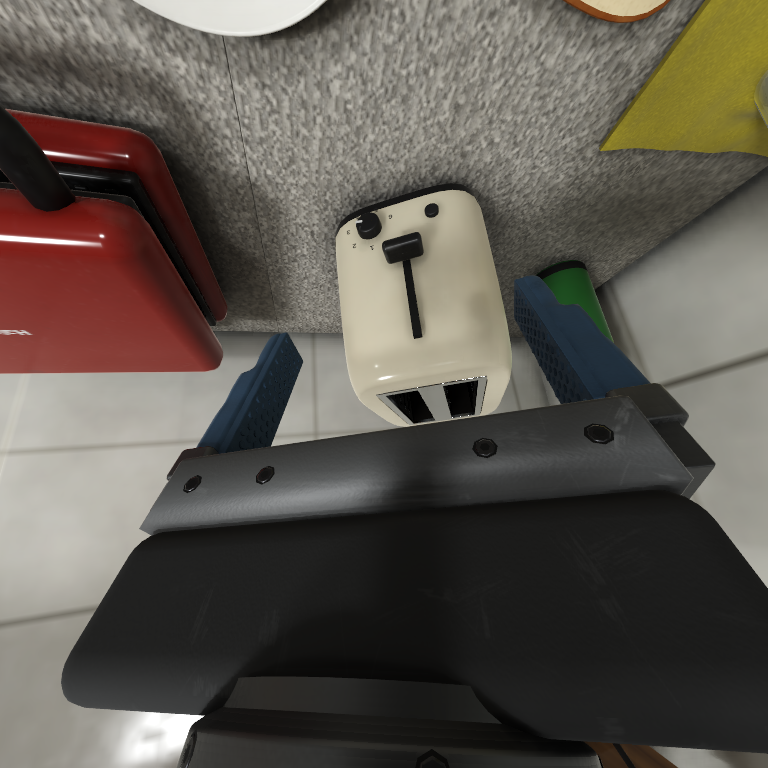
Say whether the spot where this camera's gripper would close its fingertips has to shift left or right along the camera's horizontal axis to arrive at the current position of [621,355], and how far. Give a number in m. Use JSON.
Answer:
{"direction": "right", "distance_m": 0.061}

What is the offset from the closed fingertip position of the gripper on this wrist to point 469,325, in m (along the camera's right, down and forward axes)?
(0.063, -0.018, 0.096)

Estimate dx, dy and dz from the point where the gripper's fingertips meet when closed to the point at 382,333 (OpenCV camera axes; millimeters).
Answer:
(-8, -14, 113)

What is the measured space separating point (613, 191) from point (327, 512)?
0.44 metres

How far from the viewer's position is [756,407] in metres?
0.34

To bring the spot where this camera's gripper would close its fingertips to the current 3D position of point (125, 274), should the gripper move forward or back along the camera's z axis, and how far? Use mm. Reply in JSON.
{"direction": "forward", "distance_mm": 57}

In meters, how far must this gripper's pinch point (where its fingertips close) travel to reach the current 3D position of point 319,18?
0.20

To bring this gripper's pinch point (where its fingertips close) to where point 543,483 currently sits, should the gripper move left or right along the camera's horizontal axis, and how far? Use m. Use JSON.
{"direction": "right", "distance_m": 0.022}

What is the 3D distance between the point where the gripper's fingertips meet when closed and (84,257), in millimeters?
205

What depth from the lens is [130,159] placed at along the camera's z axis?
21.1 centimetres

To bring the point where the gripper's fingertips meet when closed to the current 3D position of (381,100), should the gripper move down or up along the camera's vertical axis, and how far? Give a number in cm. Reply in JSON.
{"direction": "up", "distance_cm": 18.4}

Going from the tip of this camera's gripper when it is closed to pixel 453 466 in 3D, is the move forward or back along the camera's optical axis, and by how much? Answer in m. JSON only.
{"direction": "back", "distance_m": 0.091}

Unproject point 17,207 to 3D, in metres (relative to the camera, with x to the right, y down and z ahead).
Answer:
(-0.212, -0.102, 0.176)

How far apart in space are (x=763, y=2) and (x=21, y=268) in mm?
506

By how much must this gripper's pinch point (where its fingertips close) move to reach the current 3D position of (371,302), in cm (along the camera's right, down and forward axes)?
(-1.8, -4.4, 12.3)

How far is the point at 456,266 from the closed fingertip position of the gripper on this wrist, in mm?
144

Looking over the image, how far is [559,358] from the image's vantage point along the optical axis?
0.318 feet

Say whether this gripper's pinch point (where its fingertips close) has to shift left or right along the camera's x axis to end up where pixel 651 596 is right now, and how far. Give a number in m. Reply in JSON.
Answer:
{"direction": "right", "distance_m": 0.028}

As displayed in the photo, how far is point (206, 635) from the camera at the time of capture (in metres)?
0.05

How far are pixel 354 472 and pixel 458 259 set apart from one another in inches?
9.70
